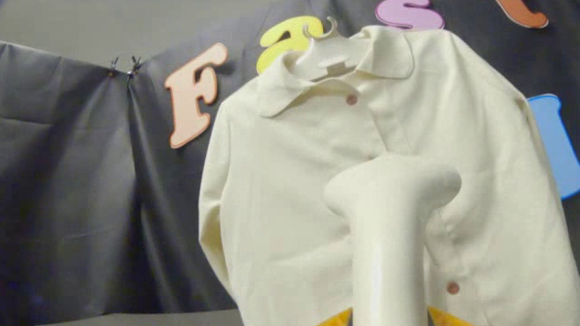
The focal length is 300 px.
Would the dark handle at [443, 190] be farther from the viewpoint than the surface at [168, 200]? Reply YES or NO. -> No dark handle in view, so I can't say.
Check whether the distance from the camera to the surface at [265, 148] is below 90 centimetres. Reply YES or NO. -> YES
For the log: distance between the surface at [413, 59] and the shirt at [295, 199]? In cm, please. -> ~26 centimetres
